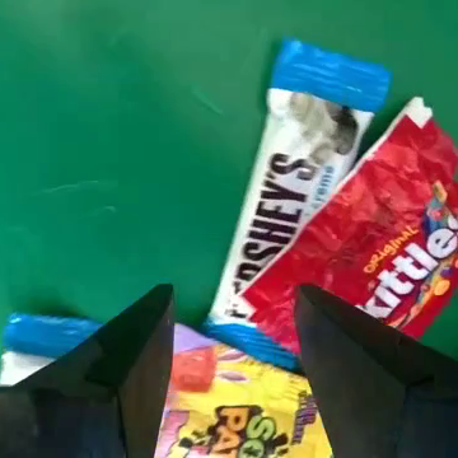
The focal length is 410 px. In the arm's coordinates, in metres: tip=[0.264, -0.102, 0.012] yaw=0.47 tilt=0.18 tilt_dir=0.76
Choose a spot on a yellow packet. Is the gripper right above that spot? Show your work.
Yellow packet: at (233, 407)
Where the gripper would land: (224, 276)
Offset right in the picture ≈ 0.003 m
Offset up in the picture ≈ -0.047 m
Picture right, in the arm's axes = (cos(yaw), sin(yaw)) = (cos(0.47), sin(0.47)) = (0.892, 0.453)
Picture up, in the arm's axes = (-sin(yaw), cos(yaw)) = (-0.453, 0.892)
Move = offset right * picture right + offset up * picture up = 0.003 * (0.892, 0.453) + (-0.047) * (-0.453, 0.892) = (0.024, -0.041) m
Target = tip + move = (0.264, -0.102) + (0.024, -0.041) = (0.288, -0.143) m
Distance to move = sqrt(0.024^2 + (-0.041)^2) = 0.048 m
Lined up (within 0.02 m)? 0.048 >= 0.02, so no
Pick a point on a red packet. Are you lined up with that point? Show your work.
Red packet: at (379, 242)
Where the gripper would land: (224, 276)
Offset right in the picture ≈ 0.047 m
Offset up in the picture ≈ 0.011 m
Picture right, in the arm's axes = (cos(yaw), sin(yaw)) = (cos(0.47), sin(0.47)) = (0.892, 0.453)
Picture up, in the arm's axes = (-sin(yaw), cos(yaw)) = (-0.453, 0.892)
Move = offset right * picture right + offset up * picture up = 0.047 * (0.892, 0.453) + 0.011 * (-0.453, 0.892) = (0.037, 0.031) m
Target = tip + move = (0.264, -0.102) + (0.037, 0.031) = (0.301, -0.071) m
Distance to move = sqrt(0.037^2 + 0.031^2) = 0.048 m
Lined up (within 0.02 m)? 0.048 >= 0.02, so no
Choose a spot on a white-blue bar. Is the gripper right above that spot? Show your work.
White-blue bar: at (295, 191)
Where the gripper would land: (224, 276)
Offset right in the picture ≈ 0.020 m
Offset up in the picture ≈ 0.027 m
Picture right, in the arm's axes = (cos(yaw), sin(yaw)) = (cos(0.47), sin(0.47)) = (0.892, 0.453)
Picture up, in the arm's axes = (-sin(yaw), cos(yaw)) = (-0.453, 0.892)
Move = offset right * picture right + offset up * picture up = 0.020 * (0.892, 0.453) + 0.027 * (-0.453, 0.892) = (0.006, 0.033) m
Target = tip + move = (0.264, -0.102) + (0.006, 0.033) = (0.270, -0.069) m
Distance to move = sqrt(0.006^2 + 0.033^2) = 0.034 m
Lined up (within 0.02 m)? 0.034 >= 0.02, so no
